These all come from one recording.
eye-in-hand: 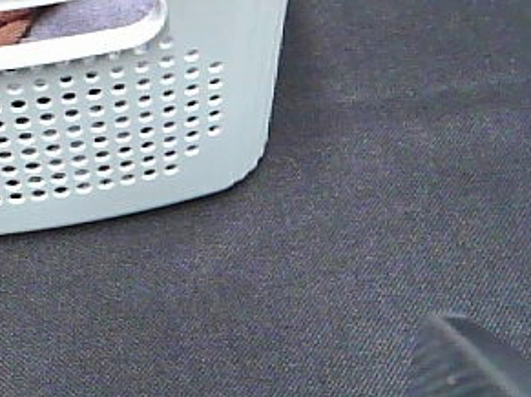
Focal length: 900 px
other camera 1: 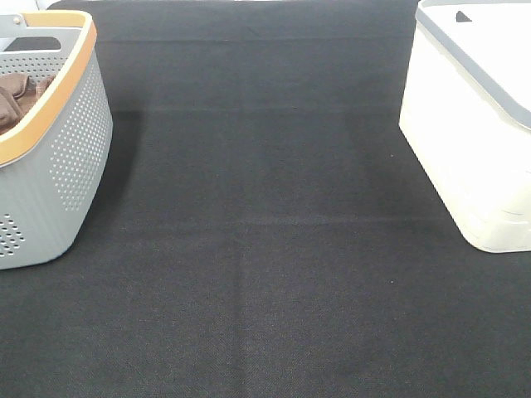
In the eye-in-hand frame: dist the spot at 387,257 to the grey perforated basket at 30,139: 0.177 meters
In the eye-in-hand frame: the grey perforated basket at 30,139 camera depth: 0.369 meters
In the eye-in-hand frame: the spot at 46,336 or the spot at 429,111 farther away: The spot at 429,111
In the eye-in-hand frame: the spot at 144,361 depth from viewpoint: 0.395 meters
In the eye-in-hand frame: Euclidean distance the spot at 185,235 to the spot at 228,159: 0.043 meters
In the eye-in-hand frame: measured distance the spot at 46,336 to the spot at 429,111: 0.234 meters
